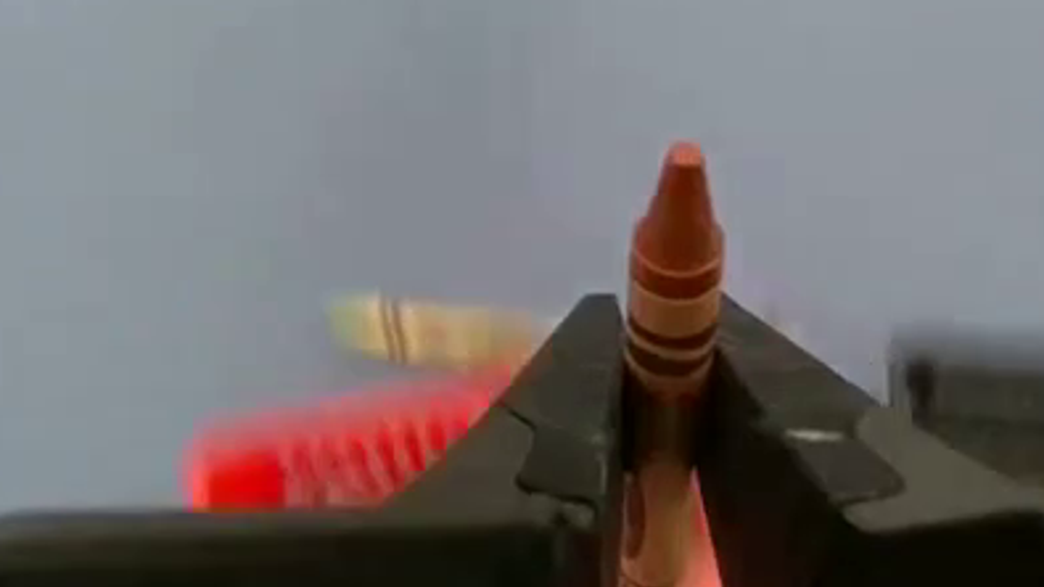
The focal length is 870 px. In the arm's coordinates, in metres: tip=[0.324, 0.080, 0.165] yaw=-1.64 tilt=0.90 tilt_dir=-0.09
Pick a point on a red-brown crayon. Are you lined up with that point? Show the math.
Red-brown crayon: pixel (670, 326)
Going straight down, the gripper lands at: (651, 352)
Offset right in the picture ≈ -0.002 m
Offset up in the picture ≈ -0.007 m, after correcting for the viewing angle (in raw pixels, the point is above the landing spot)
Picture right, in the arm's axes = (cos(yaw), sin(yaw)) = (cos(-1.64), sin(-1.64)) = (-0.069, -0.998)
Picture up, in the arm's axes = (-sin(yaw), cos(yaw)) = (0.998, -0.069)
Move = offset right × picture right + offset up × picture up = -0.002 × (-0.069, -0.998) + (-0.007) × (0.998, -0.069) = (-0.007, 0.002) m
New position = tip + move = (0.324, 0.080) + (-0.007, 0.002) = (0.317, 0.082) m
Distance to move = √((-0.007)² + 0.002²) = 0.007 m
Lined up (within 0.02 m)? 0.007 < 0.02, so yes
